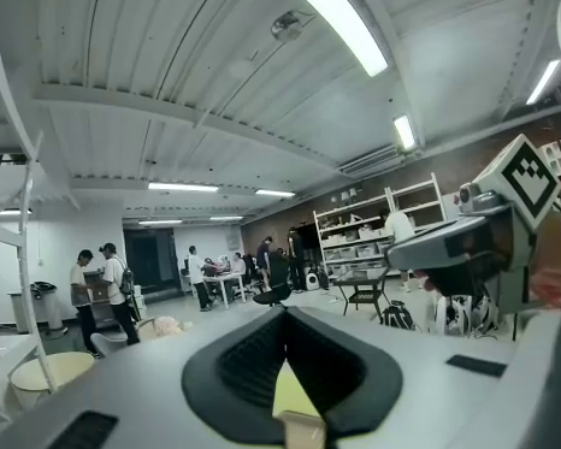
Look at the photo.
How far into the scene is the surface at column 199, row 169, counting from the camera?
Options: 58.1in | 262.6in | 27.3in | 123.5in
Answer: 123.5in
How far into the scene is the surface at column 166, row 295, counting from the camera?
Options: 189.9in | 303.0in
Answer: 189.9in
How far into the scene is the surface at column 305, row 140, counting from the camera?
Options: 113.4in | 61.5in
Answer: 113.4in
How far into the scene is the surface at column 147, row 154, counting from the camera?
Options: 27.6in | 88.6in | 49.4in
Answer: 88.6in
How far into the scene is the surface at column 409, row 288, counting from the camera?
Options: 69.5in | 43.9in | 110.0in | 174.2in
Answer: 110.0in
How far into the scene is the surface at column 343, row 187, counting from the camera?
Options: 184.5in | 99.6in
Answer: 184.5in
